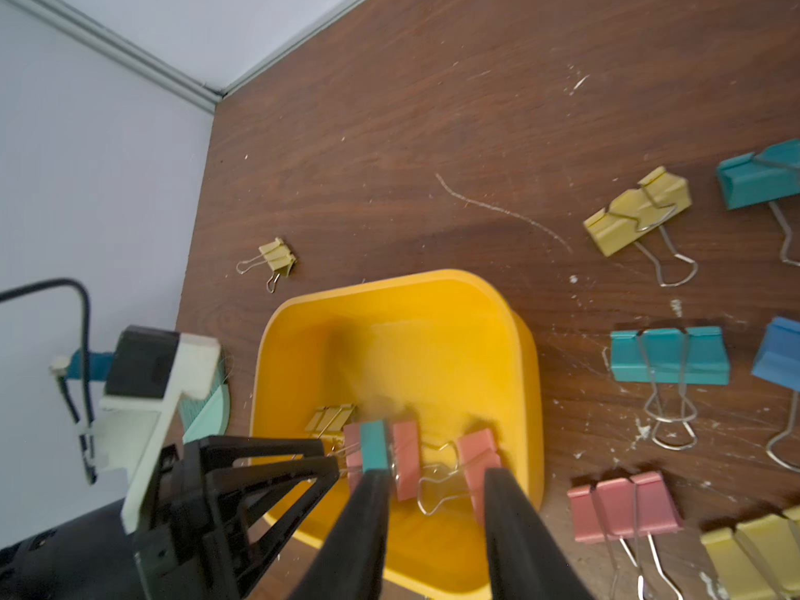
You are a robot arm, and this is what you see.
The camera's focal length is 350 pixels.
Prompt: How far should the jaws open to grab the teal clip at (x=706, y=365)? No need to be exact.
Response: 3 centimetres

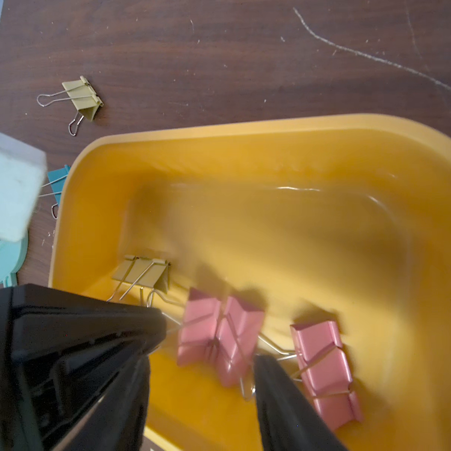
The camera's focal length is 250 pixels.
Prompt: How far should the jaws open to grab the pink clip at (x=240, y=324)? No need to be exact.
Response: 3 centimetres

